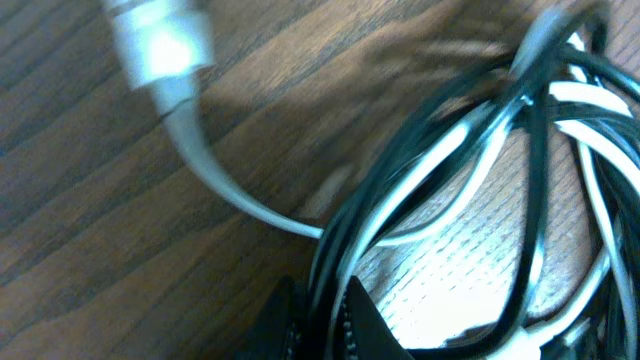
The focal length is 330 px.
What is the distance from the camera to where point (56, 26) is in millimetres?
90

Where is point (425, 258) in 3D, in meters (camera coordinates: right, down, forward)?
(0.032, 0.024, 0.099)

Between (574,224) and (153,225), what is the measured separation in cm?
12.8

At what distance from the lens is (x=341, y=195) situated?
0.320 ft

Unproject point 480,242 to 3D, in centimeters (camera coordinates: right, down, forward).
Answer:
(4.9, 1.9, 10.0)

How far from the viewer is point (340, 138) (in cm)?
9.7

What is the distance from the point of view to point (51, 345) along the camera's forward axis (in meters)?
0.094

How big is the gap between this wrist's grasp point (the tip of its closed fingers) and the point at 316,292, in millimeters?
11

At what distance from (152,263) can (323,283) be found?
51 mm

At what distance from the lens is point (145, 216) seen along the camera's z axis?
9.4cm

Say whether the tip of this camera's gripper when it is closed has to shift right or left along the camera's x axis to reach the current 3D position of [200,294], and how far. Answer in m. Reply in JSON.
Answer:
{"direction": "left", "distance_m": 0.035}

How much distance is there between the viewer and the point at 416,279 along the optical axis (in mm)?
100

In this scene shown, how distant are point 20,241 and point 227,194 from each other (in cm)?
6.0

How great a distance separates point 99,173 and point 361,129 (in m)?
0.077

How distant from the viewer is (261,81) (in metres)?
0.094

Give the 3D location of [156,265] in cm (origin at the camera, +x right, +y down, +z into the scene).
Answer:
(-4.9, 2.5, 9.5)

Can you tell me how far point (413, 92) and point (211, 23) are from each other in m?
0.062

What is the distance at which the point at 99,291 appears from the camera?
0.094 meters

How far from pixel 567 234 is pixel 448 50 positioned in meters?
0.068

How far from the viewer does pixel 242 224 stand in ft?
0.315

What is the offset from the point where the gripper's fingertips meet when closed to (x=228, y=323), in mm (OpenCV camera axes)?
(-27, 9, 2)
